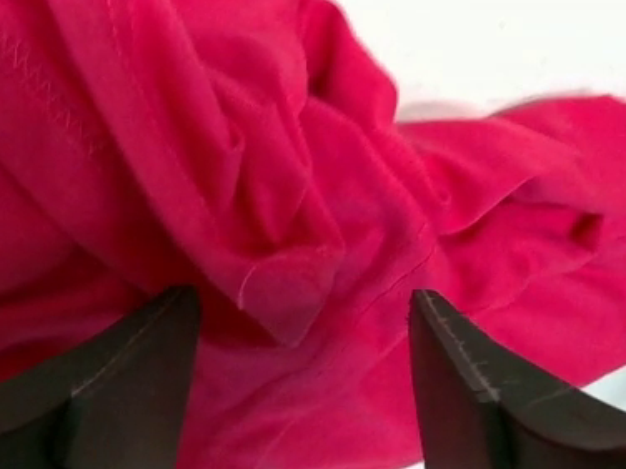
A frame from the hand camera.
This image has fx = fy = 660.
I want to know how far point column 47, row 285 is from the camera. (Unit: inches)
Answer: 5.0
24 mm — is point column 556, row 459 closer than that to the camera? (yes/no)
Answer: no
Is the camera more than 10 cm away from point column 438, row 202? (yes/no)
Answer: yes
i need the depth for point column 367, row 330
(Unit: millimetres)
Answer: 172
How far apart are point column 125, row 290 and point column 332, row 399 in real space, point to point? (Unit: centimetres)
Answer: 7.2
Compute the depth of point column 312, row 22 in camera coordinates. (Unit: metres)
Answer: 0.162
